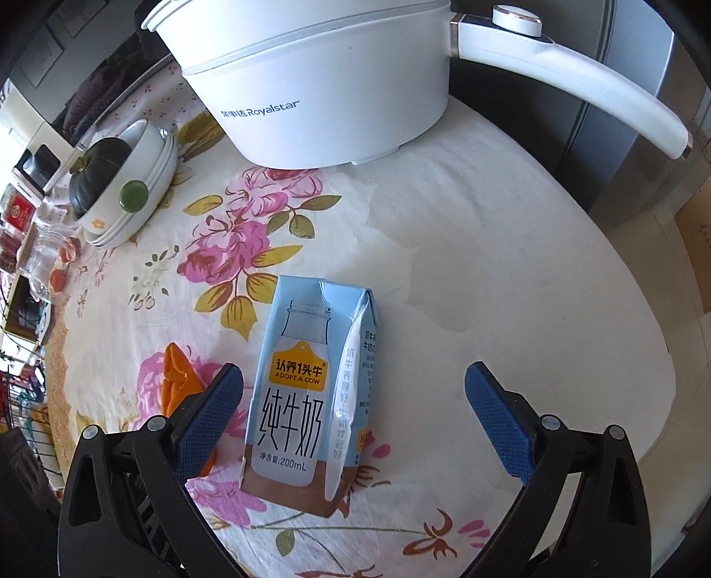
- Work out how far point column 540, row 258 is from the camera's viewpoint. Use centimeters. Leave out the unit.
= 14.6
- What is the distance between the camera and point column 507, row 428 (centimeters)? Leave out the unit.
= 7.1
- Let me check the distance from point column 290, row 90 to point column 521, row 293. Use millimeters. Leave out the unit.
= 181
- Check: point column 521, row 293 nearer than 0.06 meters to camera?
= no
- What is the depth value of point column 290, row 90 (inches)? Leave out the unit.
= 4.9
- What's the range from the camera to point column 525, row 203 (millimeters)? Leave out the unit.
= 161
